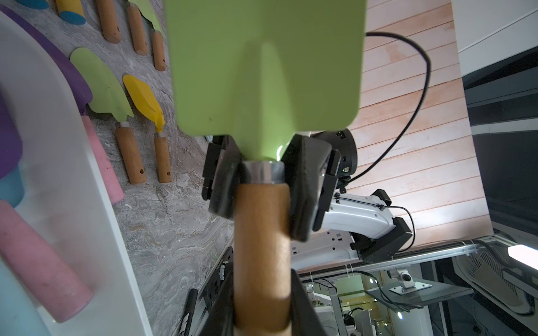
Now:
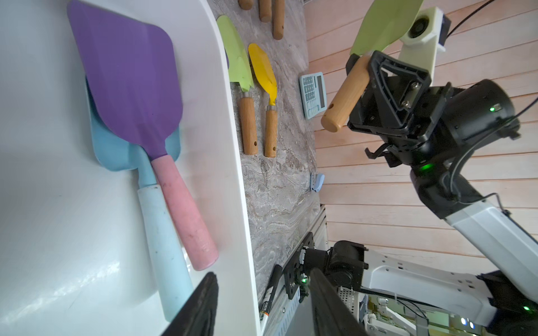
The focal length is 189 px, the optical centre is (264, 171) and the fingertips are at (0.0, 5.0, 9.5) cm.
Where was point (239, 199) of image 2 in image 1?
[110, 233]
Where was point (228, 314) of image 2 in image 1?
out of view
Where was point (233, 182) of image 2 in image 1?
[101, 217]
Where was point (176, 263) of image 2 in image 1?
[22, 322]
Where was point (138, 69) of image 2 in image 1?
out of view
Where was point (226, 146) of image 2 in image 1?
[86, 182]
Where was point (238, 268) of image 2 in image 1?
[121, 305]
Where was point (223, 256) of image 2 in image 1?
[100, 296]
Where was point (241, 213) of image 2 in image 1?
[116, 246]
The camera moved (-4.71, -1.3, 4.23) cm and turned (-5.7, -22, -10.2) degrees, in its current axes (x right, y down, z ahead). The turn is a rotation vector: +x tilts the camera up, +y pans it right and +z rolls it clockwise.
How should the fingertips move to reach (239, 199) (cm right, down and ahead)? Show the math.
In image 1: (110, 233)
Lens distortion: small
With the camera's turn undone = (110, 233) rotated by (5.7, 22, 10.2) degrees = (202, 186)
Shift in x = 202 - 239 = -37 px
Pixels from centre = 202 - 264 = -62 px
Depth = (focal length * move right - pixels from centre * move ahead) / shift = (189 * (-4.71) - (-62) * 4.23) / (-37) = (-890.19 - (-262.26)) / (-37) = -627.93 / (-37) = 17.0 cm
Right of the camera ~ -2.3 cm
Down from the camera ~ 2.3 cm
Offset = (right, down, depth) - fingertips = (-2.3, 2.3, 17.0) - (0.0, 5.0, 9.5) = (-2.3, -2.7, 7.5) cm
Between the fingers? no
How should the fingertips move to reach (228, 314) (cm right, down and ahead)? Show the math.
In image 1: out of view, so can't triangulate
Depth ~ 19.1 cm
Right of the camera ~ -3.6 cm
Down from the camera ~ 13.6 cm
Offset = (right, down, depth) - fingertips = (-3.6, 13.6, 19.1) - (0.0, 5.0, 9.5) = (-3.6, 8.6, 9.6) cm
Between the fingers? no
